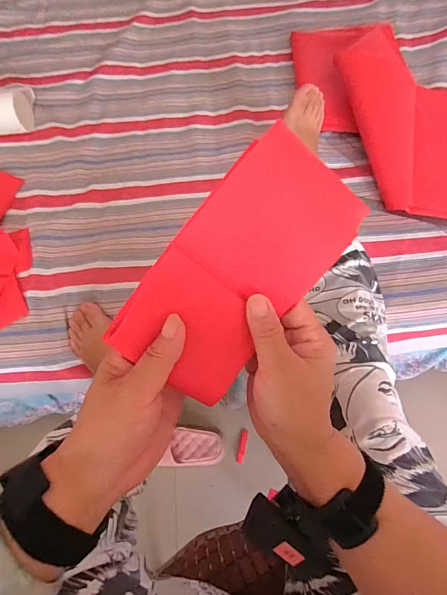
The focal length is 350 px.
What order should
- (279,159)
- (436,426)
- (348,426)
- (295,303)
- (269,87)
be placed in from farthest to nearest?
(436,426)
(269,87)
(348,426)
(295,303)
(279,159)

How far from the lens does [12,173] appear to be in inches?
26.00

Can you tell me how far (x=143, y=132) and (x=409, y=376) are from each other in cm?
79.1

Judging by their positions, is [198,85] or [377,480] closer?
[377,480]

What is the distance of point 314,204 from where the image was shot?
0.236 m

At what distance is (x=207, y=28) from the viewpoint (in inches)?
31.20

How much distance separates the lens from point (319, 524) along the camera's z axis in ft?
0.795

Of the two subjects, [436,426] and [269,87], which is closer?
[269,87]

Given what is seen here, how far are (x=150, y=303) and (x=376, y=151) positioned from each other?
0.559 m

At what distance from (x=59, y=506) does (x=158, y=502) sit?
80.6 centimetres

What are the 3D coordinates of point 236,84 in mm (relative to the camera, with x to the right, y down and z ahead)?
(28, -458, 742)

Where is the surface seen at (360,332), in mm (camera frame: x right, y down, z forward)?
(181, 46, 456)

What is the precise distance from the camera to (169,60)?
0.768 meters

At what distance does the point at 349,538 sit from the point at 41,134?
2.671ft

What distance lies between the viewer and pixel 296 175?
230mm

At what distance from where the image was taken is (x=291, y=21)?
77.3 cm

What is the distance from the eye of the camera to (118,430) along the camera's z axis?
0.665ft

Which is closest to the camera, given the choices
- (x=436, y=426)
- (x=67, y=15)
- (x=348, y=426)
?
(x=348, y=426)

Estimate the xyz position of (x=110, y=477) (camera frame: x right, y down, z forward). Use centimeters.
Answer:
(-6.8, 10.8, 20.7)

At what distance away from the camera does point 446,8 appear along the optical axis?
2.670 ft

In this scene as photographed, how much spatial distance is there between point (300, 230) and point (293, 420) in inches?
5.09

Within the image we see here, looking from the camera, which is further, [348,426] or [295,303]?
[348,426]

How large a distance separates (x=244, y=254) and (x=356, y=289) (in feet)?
0.972
